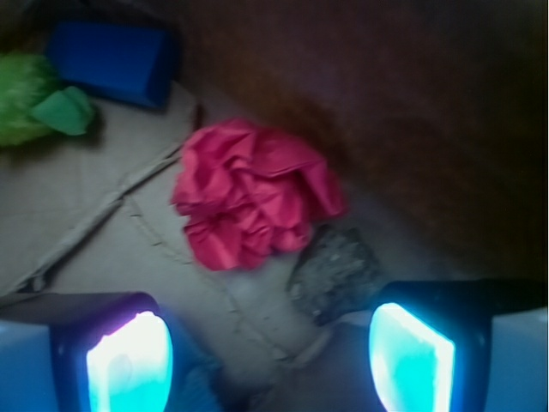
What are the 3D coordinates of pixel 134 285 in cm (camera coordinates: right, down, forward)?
(-5.7, 3.4, 12.5)

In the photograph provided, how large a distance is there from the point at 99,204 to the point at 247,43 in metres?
0.094

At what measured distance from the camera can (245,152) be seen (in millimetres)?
83

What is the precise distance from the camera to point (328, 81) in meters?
0.101

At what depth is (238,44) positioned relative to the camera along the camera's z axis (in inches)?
4.43

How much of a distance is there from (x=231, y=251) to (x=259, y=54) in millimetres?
79

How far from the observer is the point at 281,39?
9.8 cm

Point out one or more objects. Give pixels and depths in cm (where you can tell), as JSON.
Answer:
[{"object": "red wad", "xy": [253, 193], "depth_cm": 8.8}, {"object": "bag wall", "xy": [412, 102]}, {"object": "rock", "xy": [334, 274], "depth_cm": 10.4}]

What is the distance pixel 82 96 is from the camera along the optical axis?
0.388 feet

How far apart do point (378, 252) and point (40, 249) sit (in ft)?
0.510

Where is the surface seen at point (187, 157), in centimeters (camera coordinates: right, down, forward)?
(-2.2, -1.5, 8.4)

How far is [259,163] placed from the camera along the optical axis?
8.5 centimetres

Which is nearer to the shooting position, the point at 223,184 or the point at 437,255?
the point at 223,184

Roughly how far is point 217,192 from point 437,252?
10.1cm

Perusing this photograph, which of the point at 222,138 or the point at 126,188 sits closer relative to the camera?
the point at 222,138

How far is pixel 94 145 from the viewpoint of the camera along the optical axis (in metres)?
0.134

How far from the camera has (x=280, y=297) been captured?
0.416 ft

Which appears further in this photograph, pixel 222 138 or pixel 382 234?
pixel 382 234
